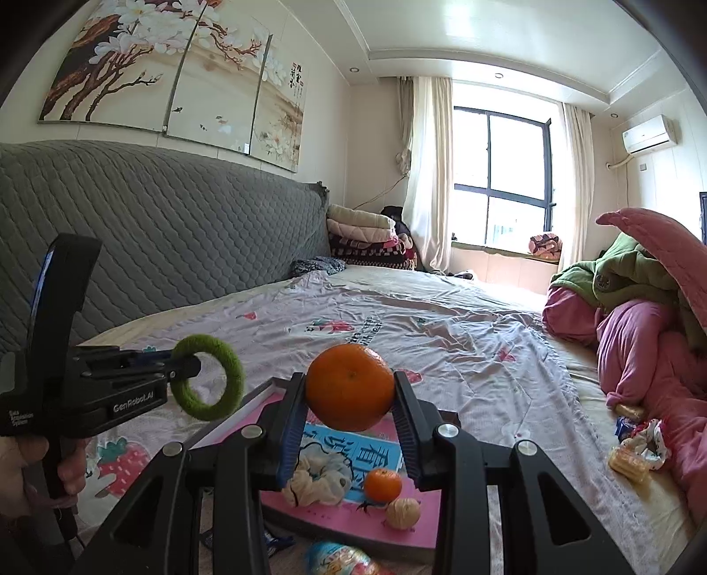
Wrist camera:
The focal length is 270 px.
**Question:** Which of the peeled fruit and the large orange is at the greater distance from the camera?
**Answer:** the peeled fruit

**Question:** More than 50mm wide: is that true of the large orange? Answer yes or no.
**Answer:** no

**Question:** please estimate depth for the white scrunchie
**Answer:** 225mm

